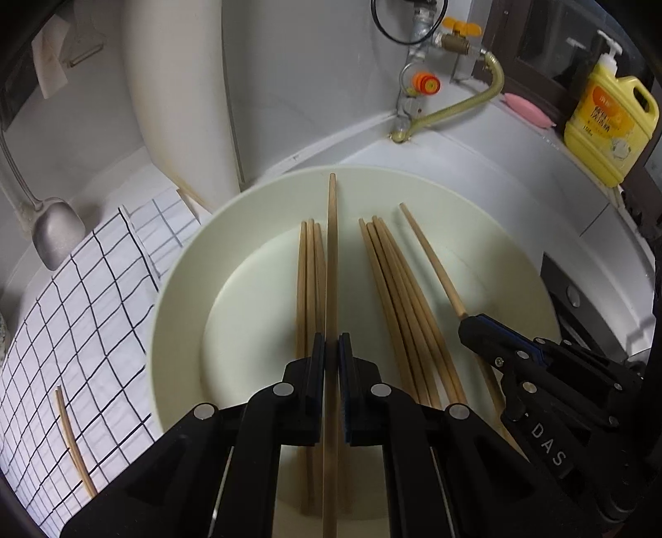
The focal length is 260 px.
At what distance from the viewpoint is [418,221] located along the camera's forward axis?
0.237m

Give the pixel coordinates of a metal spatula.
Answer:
(56,236)

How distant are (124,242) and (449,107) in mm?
468

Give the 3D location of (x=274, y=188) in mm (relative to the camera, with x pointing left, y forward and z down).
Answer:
(45, 190, -69)

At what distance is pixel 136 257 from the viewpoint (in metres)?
0.231

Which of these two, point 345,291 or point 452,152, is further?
point 452,152

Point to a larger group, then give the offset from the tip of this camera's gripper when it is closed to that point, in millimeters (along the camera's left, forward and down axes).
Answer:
(397, 290), offset (-55, 72, -23)

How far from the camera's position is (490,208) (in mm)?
324

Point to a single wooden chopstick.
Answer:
[332, 232]

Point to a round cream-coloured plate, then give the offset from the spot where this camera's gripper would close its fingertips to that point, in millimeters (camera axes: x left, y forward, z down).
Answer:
[178, 298], offset (100, 16, -20)

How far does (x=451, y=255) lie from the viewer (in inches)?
9.18

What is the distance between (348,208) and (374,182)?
0.114 feet

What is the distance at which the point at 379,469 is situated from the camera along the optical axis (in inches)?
5.43

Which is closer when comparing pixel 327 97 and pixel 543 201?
pixel 327 97

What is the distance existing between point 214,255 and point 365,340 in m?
0.131

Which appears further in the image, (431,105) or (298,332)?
(431,105)

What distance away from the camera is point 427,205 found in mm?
221

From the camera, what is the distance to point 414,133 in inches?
14.88

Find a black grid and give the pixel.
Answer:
(83, 315)

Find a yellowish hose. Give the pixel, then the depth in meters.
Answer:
(468,104), 0.252 meters

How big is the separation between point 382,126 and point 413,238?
239 millimetres

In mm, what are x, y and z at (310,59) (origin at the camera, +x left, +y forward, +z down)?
(20, 183, -213)

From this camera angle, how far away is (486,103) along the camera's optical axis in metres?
0.262
